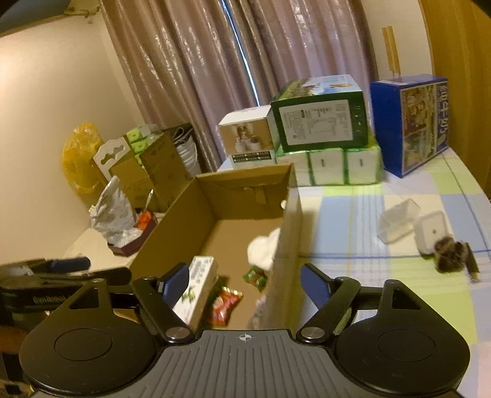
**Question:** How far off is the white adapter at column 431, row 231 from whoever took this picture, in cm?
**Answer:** About 29.0 centimeters.

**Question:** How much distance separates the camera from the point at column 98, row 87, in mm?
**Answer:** About 1384 millimeters.

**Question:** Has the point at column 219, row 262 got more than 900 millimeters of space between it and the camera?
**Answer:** Nope.

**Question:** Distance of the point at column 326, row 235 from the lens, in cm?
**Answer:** About 42.3 centimeters.

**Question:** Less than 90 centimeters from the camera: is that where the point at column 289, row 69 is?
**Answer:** Nope.

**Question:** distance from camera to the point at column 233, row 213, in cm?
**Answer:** About 52.9 centimeters.

